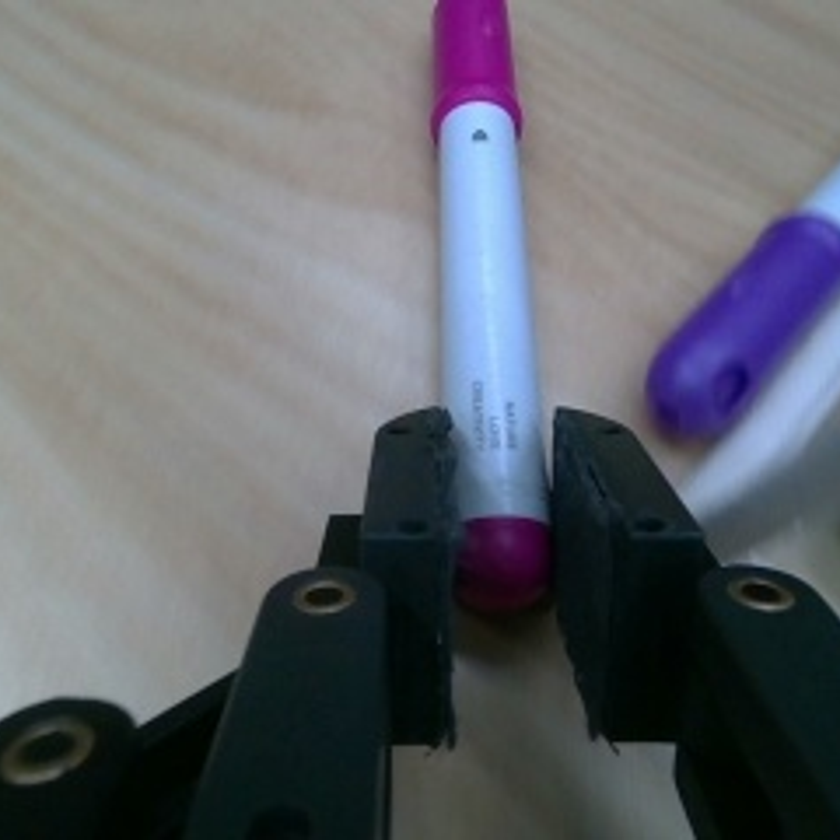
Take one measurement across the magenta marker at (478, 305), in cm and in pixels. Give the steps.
Actual size ~ 1.2 cm
Endpoints: (441, 308), (525, 302)
Size in the image = sqrt((525 - 441)**2 + (308 - 302)**2) = 84 px
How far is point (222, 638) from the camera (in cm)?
10.3
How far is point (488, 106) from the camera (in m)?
0.136
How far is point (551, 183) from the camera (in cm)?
15.1
